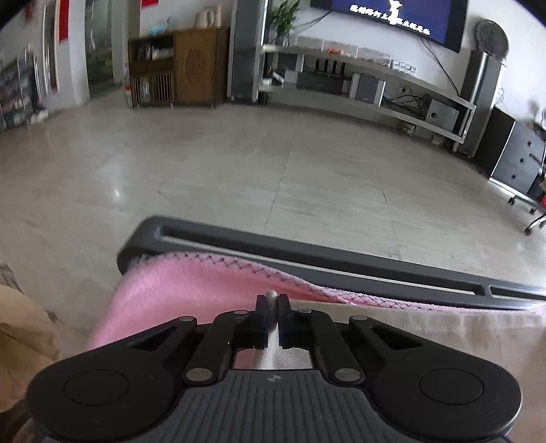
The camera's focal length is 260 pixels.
Operator: I want to know how far the point at (182, 68) is from the camera. (in m) A rough figure will do.
Robot: 1.4 m
Operator: In this image, which is closer: the point at (341, 166) or the point at (317, 58)?
Robot: the point at (341, 166)
Operator: which of the point at (338, 156) and the point at (465, 334) does the camera see from farther away
Robot: the point at (338, 156)
Operator: How far back from the lens is the point at (136, 94)? (in m) A rough figure will do.
Robot: 1.6 m
Operator: How far away from the viewer does the point at (108, 214) sit? (in m) A rough figure will do.
Robot: 0.8 m
Operator: distance the point at (182, 68) and the point at (465, 334)
(in m) A rough figure will do.
Robot: 2.0 m
